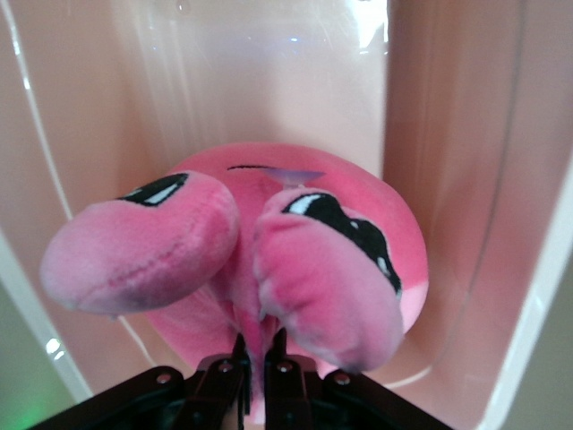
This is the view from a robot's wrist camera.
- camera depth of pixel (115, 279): 3 in.
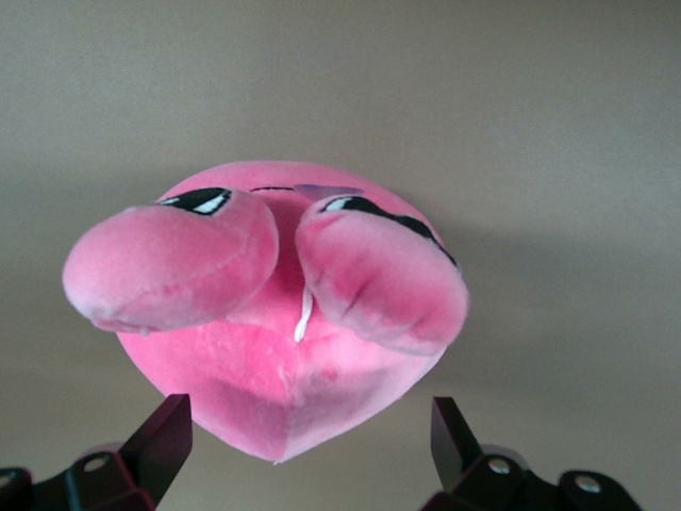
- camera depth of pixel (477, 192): 11 in.
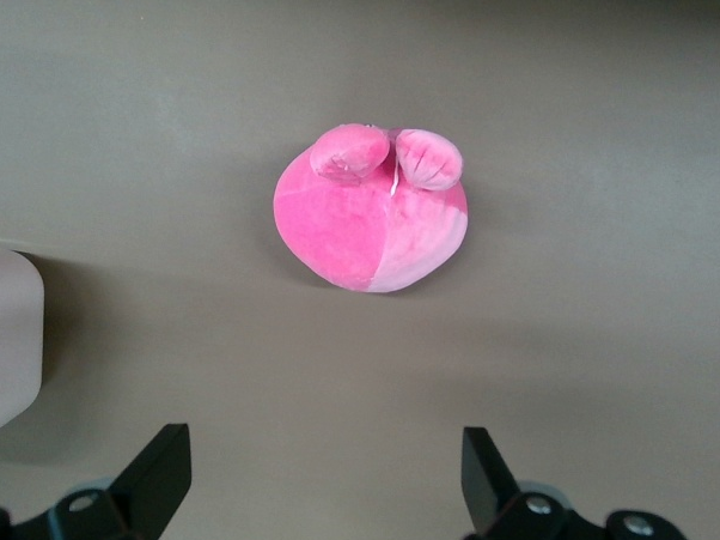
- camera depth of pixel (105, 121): 20 in.
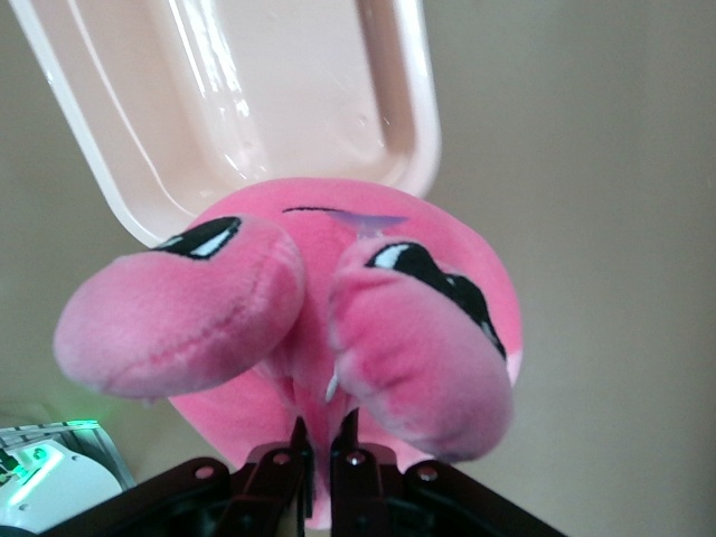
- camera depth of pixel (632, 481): 22 in.
